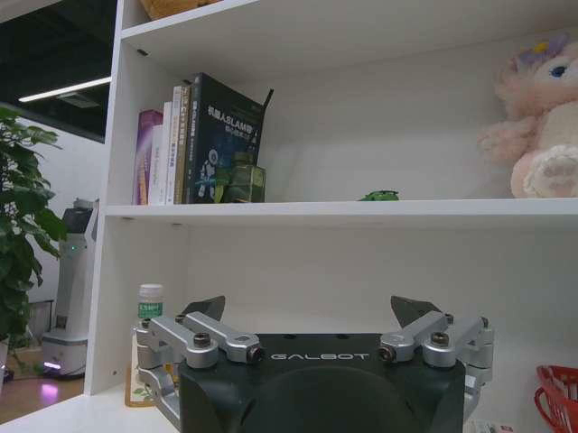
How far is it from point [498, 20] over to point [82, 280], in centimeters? 293.0 centimeters
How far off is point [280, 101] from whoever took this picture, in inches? 31.6 inches
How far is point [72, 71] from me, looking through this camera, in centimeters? 538.2 centimeters
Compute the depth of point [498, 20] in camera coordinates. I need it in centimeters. 57.8 centimeters
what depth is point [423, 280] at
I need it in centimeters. 64.4 centimeters
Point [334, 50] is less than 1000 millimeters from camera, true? Yes
